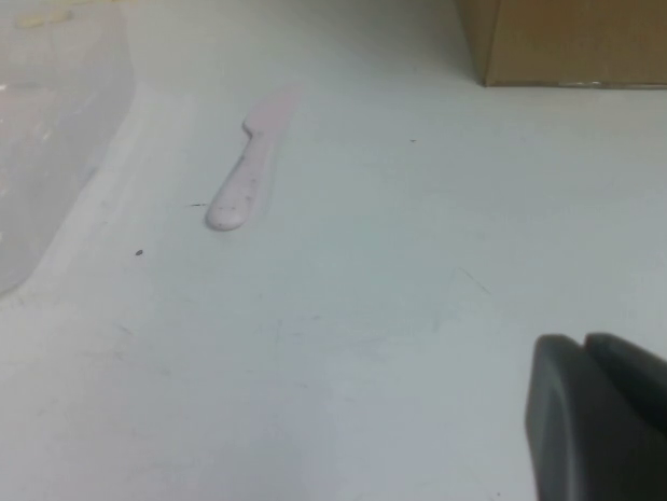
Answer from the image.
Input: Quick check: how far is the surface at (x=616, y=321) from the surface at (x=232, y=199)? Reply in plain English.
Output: Roughly 202 mm in a straight line.
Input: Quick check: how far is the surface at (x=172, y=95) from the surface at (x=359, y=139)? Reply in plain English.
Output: Roughly 141 mm in a straight line.
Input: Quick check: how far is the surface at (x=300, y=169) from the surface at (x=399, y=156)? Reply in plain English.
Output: Roughly 61 mm in a straight line.
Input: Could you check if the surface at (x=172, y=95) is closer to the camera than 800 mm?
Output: Yes
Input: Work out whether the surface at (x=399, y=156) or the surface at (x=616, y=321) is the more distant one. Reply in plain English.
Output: The surface at (x=399, y=156), I'd say.
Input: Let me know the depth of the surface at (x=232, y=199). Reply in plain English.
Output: Estimated at 357 mm.
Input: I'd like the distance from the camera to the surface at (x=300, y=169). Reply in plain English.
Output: The surface at (x=300, y=169) sits about 385 mm away.
